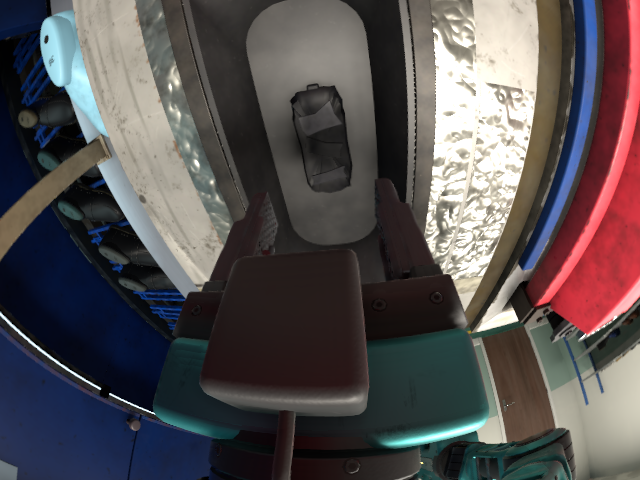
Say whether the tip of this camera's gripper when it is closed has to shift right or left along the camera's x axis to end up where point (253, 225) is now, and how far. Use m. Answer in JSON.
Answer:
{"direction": "left", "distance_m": 0.037}

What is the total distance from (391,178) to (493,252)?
16.1 cm

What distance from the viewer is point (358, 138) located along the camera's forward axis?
222 millimetres

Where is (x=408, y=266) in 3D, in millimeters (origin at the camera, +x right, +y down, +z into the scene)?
(34, 10, 89)

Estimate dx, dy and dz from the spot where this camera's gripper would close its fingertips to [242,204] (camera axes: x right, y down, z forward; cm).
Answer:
(-7.0, -0.7, 4.9)

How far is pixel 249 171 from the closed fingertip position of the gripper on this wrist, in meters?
0.085

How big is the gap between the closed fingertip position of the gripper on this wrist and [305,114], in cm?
9.8

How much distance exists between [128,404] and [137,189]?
2.829ft

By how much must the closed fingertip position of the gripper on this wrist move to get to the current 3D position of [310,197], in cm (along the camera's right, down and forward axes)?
(-1.3, -2.3, 11.3)

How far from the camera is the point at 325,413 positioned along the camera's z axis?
4.0cm

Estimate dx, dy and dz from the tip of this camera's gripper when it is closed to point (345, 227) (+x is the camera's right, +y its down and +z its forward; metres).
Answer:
(0.029, 0.009, 0.140)

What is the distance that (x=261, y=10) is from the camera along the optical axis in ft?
0.449

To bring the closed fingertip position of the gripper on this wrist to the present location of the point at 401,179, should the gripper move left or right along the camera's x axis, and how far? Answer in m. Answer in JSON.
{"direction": "right", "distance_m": 0.068}

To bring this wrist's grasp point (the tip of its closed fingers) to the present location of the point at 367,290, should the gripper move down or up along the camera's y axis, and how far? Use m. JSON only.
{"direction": "down", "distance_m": 0.040}

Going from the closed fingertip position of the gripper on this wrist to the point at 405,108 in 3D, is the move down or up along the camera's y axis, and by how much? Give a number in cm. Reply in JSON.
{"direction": "up", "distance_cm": 7.0}

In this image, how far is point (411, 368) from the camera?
0.051 meters

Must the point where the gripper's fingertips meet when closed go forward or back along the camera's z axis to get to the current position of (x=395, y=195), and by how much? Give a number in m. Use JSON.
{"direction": "back", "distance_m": 0.030}

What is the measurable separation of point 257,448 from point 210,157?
0.191m

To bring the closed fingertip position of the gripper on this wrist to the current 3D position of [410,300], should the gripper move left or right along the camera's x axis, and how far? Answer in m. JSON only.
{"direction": "right", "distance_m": 0.025}

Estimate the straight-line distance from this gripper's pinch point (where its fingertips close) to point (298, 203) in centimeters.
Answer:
12.3
